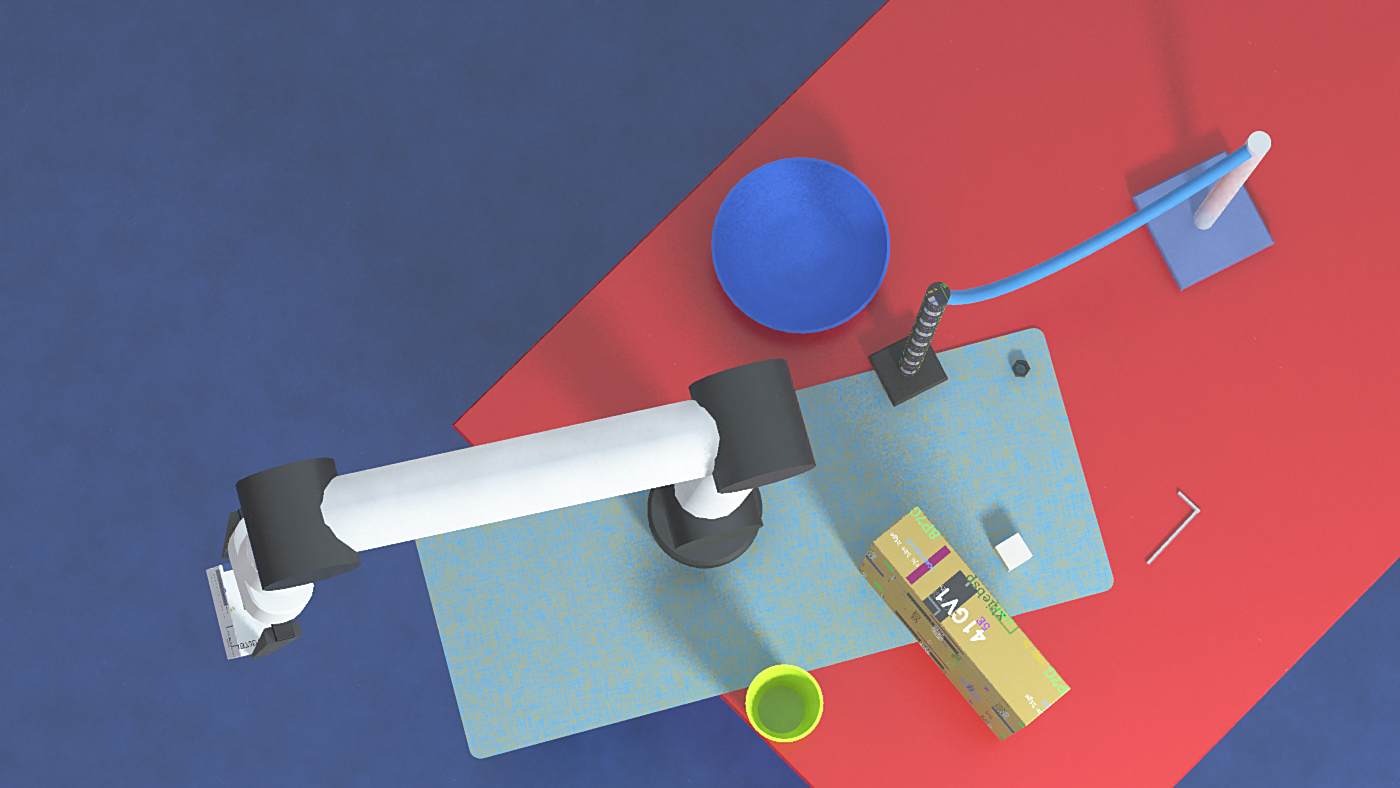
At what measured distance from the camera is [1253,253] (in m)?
3.84

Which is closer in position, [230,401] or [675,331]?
[675,331]

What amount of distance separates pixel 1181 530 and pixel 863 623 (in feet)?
1.08

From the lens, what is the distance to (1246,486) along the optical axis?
3.82m

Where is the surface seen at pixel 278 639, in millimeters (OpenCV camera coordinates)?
(-375, 219, 3412)

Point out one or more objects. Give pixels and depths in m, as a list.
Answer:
- bowl [800,245]: 3.849 m
- cup [784,703]: 3.784 m

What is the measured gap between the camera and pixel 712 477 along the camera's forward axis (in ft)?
11.07

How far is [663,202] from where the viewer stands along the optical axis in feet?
15.37

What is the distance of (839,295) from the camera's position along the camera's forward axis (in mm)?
3833

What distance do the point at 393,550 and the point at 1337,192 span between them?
132.4 cm

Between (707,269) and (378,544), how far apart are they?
2.276ft

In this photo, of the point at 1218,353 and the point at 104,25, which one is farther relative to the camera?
the point at 104,25

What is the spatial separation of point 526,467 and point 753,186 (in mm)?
681

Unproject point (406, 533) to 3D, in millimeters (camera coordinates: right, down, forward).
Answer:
(-249, 119, 3257)

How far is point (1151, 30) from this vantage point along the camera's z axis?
3.89 meters

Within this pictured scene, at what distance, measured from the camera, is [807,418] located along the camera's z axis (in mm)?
3826

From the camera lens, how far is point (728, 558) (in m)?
3.77
